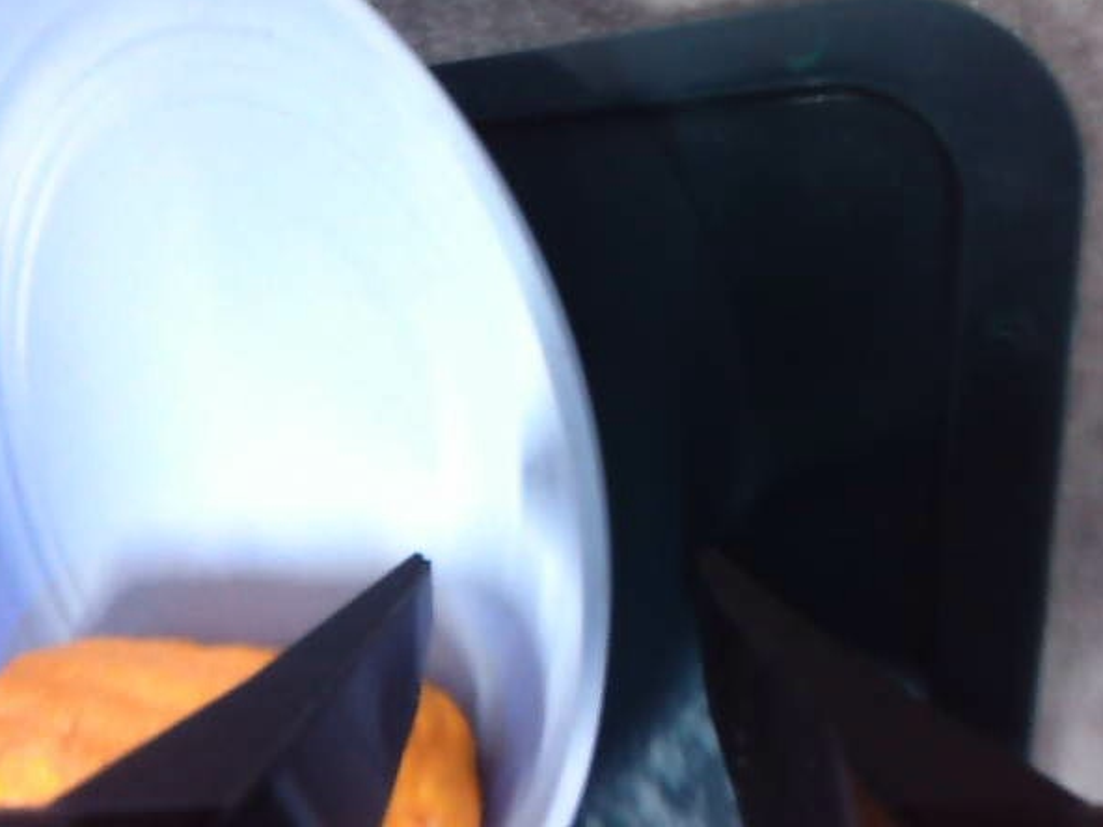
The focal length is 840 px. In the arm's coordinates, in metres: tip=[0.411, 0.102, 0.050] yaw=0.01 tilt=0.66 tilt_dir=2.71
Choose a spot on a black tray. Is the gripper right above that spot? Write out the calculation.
Black tray: at (844, 306)
Where the gripper would land: (583, 571)
Gap right in the image ≈ 0.034 m
Gap up in the image ≈ 0.041 m
Image right, in the arm's axes = (cos(yaw), sin(yaw)) = (cos(0.01), sin(0.01)) = (1.000, 0.010)
Image up, in the arm's axes = (-sin(yaw), cos(yaw)) = (-0.010, 1.000)
Move = gap right × image right + gap up × image up = 0.034 × (1.000, 0.010) + 0.041 × (-0.010, 1.000) = (0.034, 0.041) m
New position = tip + move = (0.411, 0.102) + (0.034, 0.041) = (0.445, 0.143) m
Length of the move = √(0.034² + 0.041²) = 0.053 m
Lined up (within 0.02 m)? 0.053 ≥ 0.02, so no
